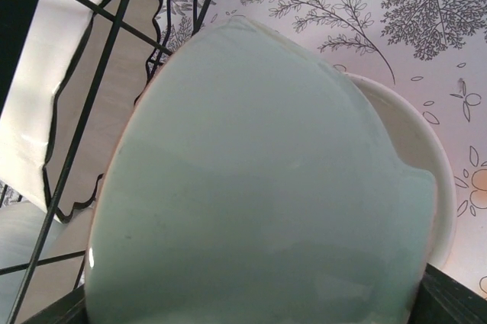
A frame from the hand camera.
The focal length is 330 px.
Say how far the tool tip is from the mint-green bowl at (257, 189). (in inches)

roughly 1.4 inches

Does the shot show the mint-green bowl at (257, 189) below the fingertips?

no

